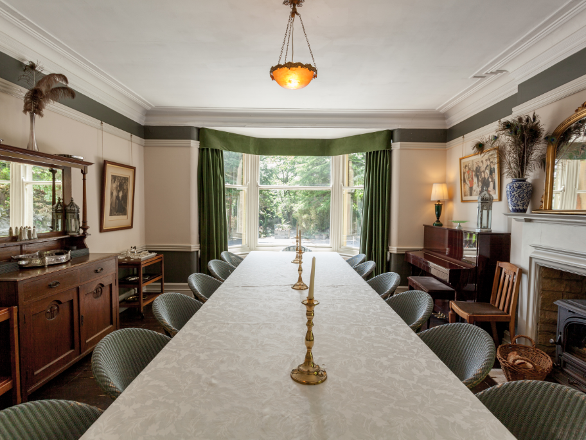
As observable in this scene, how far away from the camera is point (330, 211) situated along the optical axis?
226 inches

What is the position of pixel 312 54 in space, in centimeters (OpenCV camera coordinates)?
(17, -143, 289)

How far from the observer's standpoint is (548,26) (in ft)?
7.74

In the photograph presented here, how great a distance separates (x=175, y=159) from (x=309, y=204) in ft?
7.44

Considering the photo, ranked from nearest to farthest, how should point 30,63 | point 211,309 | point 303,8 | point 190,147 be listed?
point 211,309 → point 303,8 → point 30,63 → point 190,147

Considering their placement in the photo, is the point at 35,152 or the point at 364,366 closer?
the point at 364,366

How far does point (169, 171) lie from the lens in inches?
190

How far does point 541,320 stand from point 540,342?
18 cm

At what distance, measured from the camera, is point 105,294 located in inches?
123

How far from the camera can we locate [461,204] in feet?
14.0

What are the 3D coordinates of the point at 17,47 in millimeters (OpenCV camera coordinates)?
(-2121, -1330, 2607)

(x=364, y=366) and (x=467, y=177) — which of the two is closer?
(x=364, y=366)

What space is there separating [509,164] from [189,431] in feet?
10.7

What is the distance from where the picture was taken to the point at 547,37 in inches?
98.1

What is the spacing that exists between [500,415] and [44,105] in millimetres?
3466

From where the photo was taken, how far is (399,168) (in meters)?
4.75

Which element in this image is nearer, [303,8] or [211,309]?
[211,309]

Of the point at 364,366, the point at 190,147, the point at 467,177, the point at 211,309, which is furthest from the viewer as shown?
the point at 190,147

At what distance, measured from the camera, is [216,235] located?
4.97m

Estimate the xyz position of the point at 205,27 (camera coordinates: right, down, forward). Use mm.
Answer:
(-649, -1423, 2488)

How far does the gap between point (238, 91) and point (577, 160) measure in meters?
3.23

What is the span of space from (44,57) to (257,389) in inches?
129

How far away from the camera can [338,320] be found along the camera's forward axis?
5.61ft
